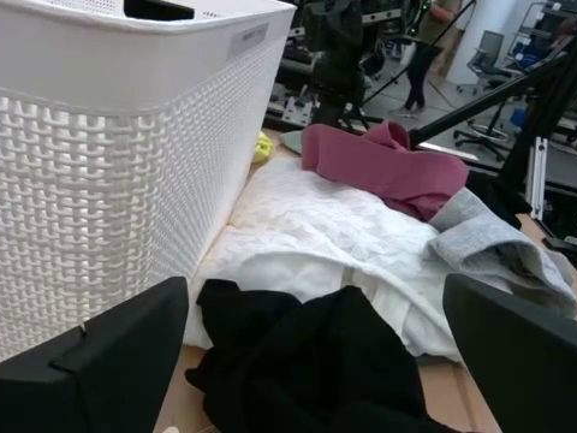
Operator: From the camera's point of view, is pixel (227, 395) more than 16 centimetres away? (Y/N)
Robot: Y
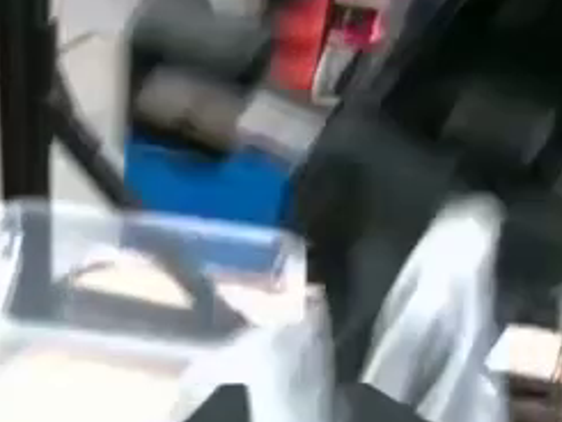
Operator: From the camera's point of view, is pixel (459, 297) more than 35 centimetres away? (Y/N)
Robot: N
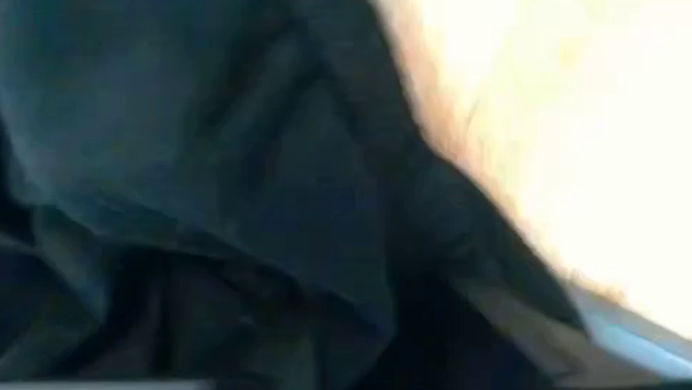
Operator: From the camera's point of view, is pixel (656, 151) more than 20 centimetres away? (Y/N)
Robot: N
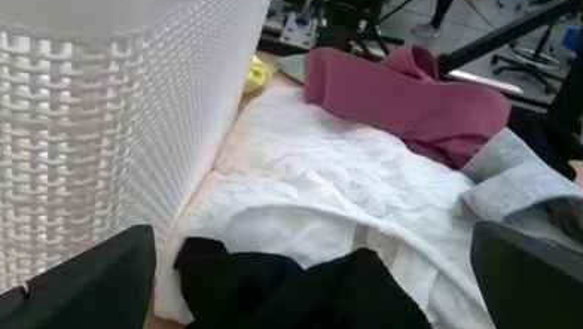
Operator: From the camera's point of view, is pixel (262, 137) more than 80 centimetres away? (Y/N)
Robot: N
